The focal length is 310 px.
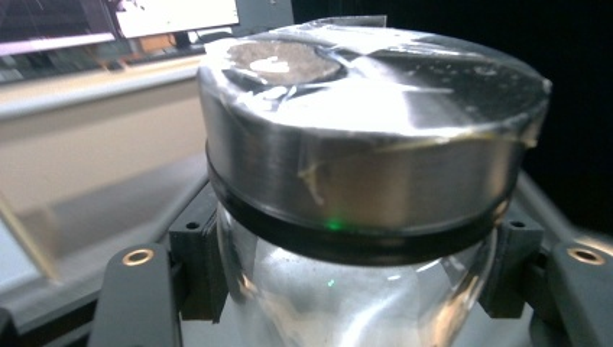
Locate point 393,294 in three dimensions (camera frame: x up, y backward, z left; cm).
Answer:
(-2.4, -6.2, -1.7)

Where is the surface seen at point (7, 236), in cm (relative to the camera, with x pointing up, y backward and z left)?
(-23.4, -117.0, 112.1)

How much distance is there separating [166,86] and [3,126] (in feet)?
1.824

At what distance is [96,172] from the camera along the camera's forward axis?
4.196 ft

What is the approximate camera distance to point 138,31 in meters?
1.701

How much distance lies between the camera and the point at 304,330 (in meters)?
0.069

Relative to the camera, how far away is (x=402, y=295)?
6.2cm

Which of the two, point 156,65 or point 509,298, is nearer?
point 509,298

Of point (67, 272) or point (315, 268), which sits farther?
point (67, 272)

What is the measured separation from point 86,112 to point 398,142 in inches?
56.99

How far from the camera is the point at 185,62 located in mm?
1372

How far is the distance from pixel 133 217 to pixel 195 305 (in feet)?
5.814

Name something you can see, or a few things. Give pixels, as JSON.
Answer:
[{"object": "steel-lidded clear glass jar", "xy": [369, 180]}]

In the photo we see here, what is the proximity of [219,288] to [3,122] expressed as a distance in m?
1.429

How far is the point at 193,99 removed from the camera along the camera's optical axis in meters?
1.409

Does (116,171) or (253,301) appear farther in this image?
(116,171)

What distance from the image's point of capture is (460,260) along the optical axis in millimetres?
64

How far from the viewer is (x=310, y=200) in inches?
2.14
